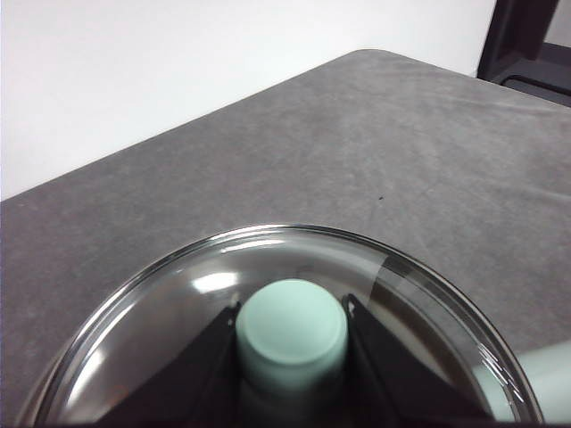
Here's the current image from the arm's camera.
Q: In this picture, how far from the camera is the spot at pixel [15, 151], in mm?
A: The z-distance from the camera to the spot at pixel [15, 151] is 426 millimeters.
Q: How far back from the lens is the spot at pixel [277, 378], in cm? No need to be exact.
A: The spot at pixel [277, 378] has a depth from the camera of 10 centimeters.
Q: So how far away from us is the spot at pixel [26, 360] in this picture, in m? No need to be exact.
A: Relative to the camera, the spot at pixel [26, 360] sits at a depth of 0.30 meters.
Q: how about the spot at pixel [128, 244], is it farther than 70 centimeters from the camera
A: No.
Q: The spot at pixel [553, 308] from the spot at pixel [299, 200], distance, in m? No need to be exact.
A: The spot at pixel [299, 200] lies at a distance from the spot at pixel [553, 308] of about 0.25 meters.
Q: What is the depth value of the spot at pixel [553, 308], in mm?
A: Seen from the camera, the spot at pixel [553, 308] lies at a depth of 338 millimeters.
